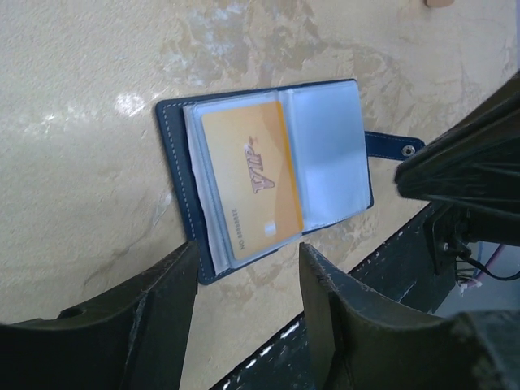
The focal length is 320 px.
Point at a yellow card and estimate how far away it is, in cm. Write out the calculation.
Pixel: (246, 137)
Opposite edges: (241, 107), (267, 247)
Span in pixels = √((267 - 241)² + (247 - 107)²) = 142 px
Physical span ≈ 8.5 cm
Distance from the camera = focal length × physical span / span in pixels = 320 × 8.5 / 142 = 19.2 cm
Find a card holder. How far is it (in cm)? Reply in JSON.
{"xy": [329, 162], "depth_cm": 22.3}
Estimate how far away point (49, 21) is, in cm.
13.0
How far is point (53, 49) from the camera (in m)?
0.13
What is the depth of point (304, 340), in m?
0.24
